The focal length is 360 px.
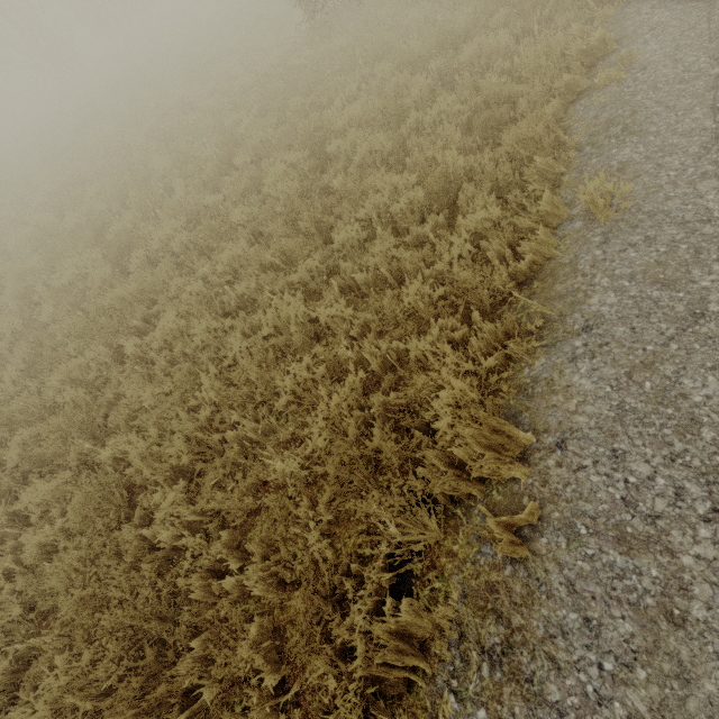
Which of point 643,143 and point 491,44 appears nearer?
point 643,143

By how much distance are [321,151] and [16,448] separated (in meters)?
6.94

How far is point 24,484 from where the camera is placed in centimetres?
500

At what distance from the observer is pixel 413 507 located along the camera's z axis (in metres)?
3.12

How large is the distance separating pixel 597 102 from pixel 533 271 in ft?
9.01

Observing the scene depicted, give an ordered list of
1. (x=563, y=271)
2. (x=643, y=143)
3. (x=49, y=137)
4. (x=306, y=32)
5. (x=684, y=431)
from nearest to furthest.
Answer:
(x=684, y=431) → (x=563, y=271) → (x=643, y=143) → (x=306, y=32) → (x=49, y=137)

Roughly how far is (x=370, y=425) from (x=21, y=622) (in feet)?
13.7

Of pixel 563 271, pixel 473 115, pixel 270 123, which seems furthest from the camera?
pixel 270 123

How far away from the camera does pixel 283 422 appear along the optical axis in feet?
13.5

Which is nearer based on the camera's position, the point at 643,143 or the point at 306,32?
the point at 643,143

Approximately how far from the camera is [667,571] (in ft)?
6.40

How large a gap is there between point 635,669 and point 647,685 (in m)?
0.07

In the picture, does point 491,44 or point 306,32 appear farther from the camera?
point 306,32

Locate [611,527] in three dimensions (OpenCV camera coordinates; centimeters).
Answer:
(150, 100, 214)

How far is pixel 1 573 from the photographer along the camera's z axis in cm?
425

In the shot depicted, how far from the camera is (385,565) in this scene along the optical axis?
9.50ft

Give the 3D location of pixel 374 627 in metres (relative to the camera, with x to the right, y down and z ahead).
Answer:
(0.10, 1.85, 2.49)

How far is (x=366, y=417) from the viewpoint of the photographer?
11.5 ft

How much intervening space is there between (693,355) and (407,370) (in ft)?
7.49

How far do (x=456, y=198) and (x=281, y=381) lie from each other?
3.63 metres

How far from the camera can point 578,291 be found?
3117 mm
